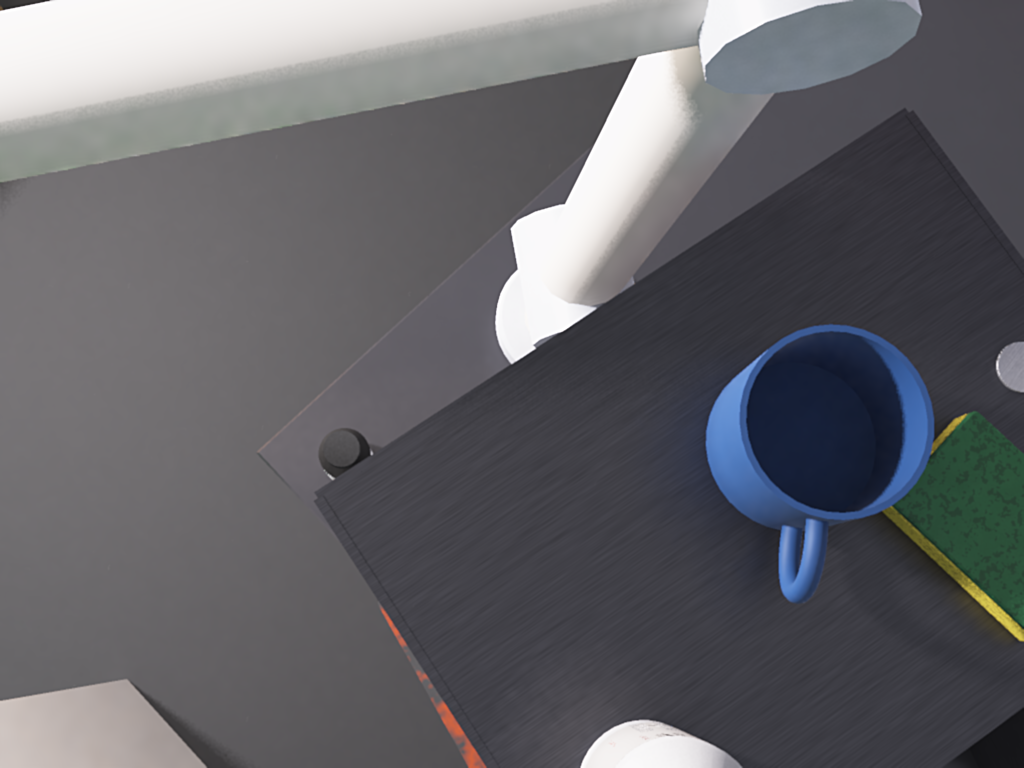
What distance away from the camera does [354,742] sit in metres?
1.776

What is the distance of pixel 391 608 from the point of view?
651 millimetres

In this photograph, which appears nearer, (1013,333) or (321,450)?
(1013,333)

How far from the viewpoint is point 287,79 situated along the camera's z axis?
21.43 inches

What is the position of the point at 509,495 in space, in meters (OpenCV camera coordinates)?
(-0.001, 0.055, 0.664)

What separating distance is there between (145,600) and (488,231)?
687 millimetres

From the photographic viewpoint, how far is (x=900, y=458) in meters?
0.630

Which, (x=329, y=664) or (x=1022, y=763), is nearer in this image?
(x=1022, y=763)

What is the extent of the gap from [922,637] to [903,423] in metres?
0.111

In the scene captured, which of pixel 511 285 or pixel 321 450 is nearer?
pixel 321 450

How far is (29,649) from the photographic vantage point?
1776 millimetres

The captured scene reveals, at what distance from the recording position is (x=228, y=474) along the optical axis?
1.829 m

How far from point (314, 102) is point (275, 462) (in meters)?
0.693

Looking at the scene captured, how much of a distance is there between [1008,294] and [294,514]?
50.23 inches

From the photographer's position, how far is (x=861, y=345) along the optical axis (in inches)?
24.36

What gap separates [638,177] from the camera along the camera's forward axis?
760 mm

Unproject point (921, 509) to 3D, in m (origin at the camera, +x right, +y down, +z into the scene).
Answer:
(0.197, 0.060, 0.647)
